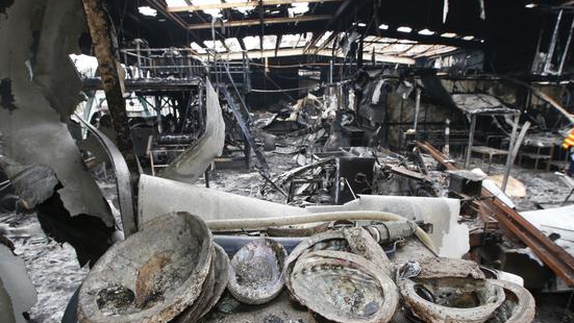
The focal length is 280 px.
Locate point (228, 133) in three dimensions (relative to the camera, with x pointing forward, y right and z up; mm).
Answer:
(9874, -1954, 930)

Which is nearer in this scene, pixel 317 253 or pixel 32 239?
pixel 317 253

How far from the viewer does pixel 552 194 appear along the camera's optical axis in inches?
270

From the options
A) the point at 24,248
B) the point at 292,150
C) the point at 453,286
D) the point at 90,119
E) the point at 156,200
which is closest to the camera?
the point at 453,286

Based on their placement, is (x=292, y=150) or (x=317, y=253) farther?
(x=292, y=150)

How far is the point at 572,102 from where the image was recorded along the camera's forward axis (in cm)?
1044

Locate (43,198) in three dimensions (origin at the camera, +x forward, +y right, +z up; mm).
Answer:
(1712, -1388, -215)

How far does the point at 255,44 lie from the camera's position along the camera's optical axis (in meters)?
15.2

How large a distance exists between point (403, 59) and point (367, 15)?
375 inches

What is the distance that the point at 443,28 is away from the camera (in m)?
10.7

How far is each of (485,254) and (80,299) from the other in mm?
4896

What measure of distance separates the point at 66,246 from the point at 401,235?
17.8ft

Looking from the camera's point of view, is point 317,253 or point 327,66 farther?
point 327,66

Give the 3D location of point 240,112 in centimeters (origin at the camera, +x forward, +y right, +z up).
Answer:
(964, -153, 164)

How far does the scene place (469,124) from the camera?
10.2m

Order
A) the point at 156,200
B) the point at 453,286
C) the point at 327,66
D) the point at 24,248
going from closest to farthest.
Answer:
the point at 453,286 → the point at 156,200 → the point at 24,248 → the point at 327,66

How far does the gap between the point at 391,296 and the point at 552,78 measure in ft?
45.2

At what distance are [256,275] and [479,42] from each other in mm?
15419

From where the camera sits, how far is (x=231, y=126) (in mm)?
9715

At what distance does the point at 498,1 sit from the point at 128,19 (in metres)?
12.2

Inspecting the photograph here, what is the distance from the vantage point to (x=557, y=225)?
4601 millimetres

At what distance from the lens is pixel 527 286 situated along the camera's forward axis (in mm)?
3880

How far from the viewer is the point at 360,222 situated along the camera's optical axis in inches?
77.8
